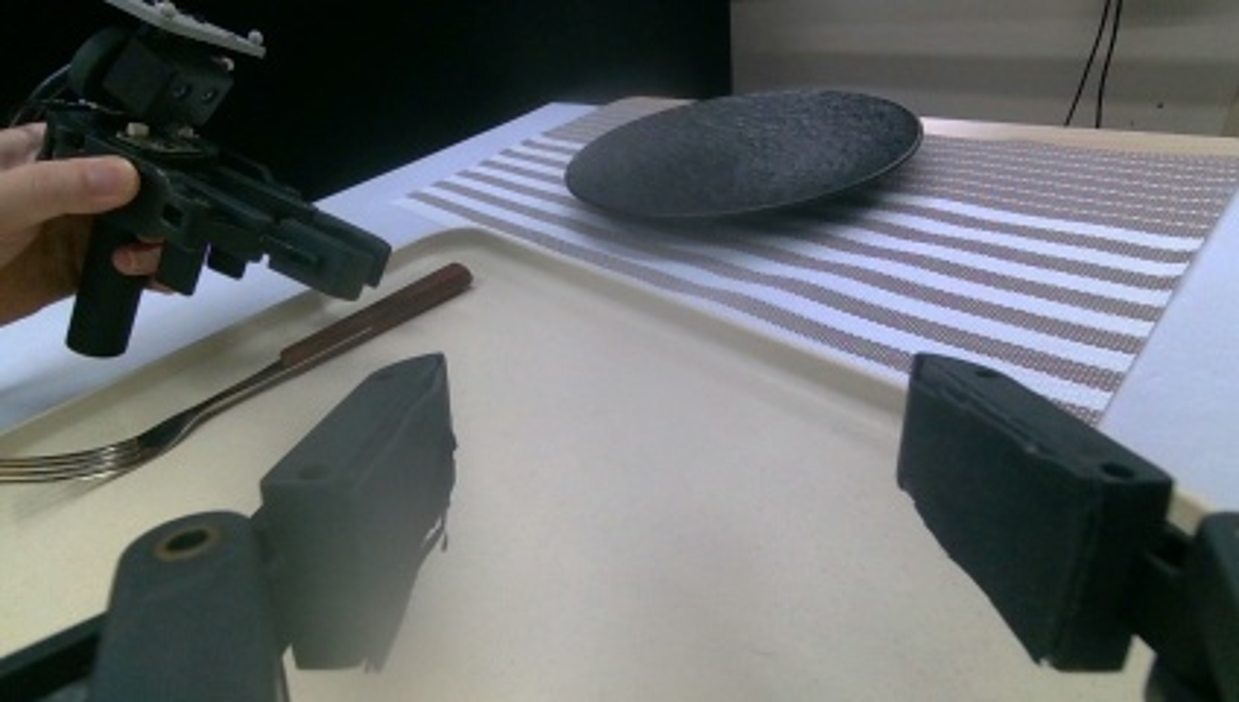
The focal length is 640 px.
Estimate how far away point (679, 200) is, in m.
0.36
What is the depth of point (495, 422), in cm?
23.7
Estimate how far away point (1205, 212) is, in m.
0.27
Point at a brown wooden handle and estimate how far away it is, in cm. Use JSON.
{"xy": [445, 285], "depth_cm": 32.2}
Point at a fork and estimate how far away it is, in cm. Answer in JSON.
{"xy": [106, 460], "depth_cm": 25.6}
